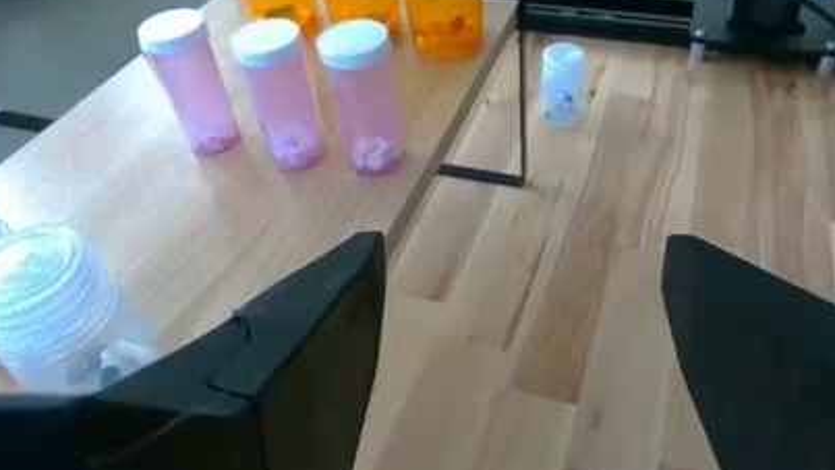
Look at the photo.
To fit around the pink bottle near (170, 34), the fingers should spread 2.3 cm.
